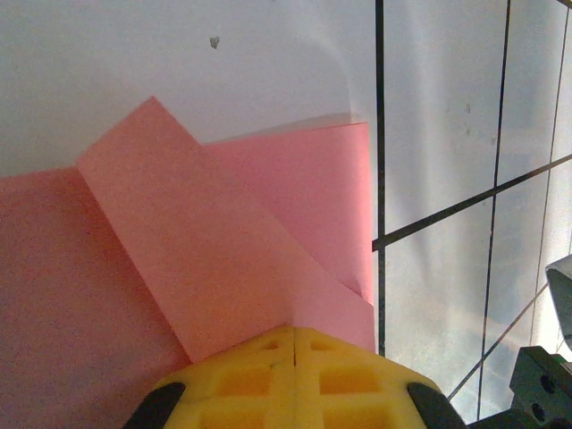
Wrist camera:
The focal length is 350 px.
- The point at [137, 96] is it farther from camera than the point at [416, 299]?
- No.
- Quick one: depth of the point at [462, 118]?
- 14 centimetres.
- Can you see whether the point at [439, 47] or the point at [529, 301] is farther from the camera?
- The point at [529, 301].
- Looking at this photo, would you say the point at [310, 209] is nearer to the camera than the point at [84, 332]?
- No.
